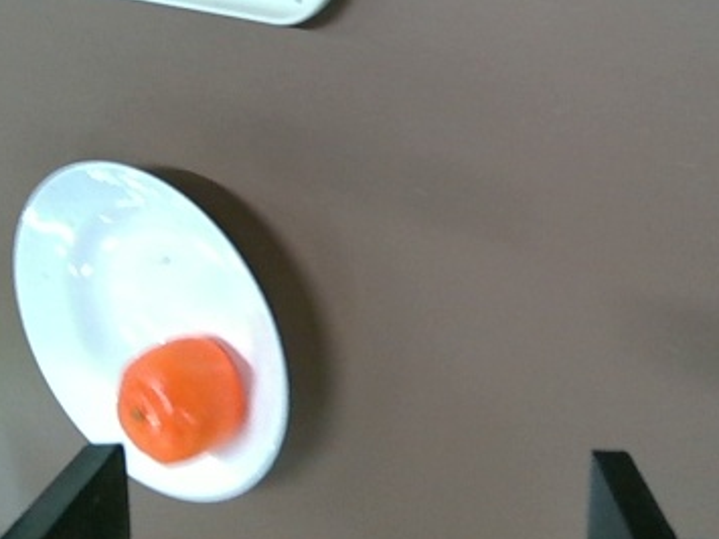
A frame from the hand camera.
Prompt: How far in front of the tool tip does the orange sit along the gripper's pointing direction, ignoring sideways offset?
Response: Approx. 26.6 cm.

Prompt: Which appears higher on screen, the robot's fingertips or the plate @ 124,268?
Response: The plate @ 124,268.

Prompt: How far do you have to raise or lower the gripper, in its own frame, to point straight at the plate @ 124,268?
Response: Down: 3.4 cm.

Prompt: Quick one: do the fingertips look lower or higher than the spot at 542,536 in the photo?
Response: Higher.

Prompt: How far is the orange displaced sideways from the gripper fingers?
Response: Left: 11.7 cm.

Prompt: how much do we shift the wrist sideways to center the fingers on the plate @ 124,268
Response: Left: 17.2 cm.

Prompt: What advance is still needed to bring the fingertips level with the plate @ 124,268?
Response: Approx. 33.4 cm.

